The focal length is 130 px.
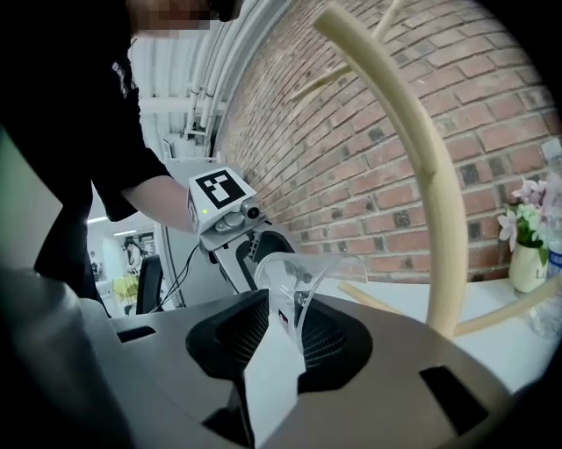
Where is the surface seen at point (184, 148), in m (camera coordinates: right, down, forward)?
(-1.560, -1.242, 1.696)

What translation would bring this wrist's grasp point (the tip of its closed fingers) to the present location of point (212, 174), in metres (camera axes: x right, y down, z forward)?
(-0.085, -0.122, 0.054)

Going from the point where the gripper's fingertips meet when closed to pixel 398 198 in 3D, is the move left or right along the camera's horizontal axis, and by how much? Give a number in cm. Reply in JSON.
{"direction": "right", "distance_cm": 29.8}

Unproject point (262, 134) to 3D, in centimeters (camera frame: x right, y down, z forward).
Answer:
(-11.1, -54.9, 70.9)

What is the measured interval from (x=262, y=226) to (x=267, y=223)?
10mm

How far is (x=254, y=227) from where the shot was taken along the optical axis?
0.19 meters

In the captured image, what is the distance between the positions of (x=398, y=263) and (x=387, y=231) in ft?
0.30

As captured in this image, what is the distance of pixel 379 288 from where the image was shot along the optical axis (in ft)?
0.95

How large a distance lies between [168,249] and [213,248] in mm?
661

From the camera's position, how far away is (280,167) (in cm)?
62.5

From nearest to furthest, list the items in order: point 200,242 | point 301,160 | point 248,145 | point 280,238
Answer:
point 200,242
point 280,238
point 301,160
point 248,145

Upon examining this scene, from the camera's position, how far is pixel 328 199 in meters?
0.44

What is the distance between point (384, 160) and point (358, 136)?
10.6 cm

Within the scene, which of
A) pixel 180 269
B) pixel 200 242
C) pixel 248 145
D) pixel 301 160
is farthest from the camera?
pixel 248 145

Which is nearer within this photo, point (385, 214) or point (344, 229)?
point (385, 214)

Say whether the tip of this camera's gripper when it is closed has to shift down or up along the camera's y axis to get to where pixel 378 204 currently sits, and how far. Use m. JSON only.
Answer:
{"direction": "up", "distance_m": 0.108}

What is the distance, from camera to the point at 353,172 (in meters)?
0.35

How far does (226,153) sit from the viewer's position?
1.39 meters

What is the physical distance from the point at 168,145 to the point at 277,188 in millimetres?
2220

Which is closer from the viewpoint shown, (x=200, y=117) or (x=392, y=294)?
(x=392, y=294)

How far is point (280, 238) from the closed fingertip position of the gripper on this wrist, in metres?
0.10

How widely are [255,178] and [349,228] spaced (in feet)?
2.28

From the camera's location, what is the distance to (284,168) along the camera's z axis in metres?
0.60

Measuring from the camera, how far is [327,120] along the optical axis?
37.5 centimetres

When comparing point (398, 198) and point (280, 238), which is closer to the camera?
point (280, 238)

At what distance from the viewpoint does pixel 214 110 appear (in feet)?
4.11

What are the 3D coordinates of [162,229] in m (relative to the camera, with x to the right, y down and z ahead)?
(-0.625, 0.022, 0.559)
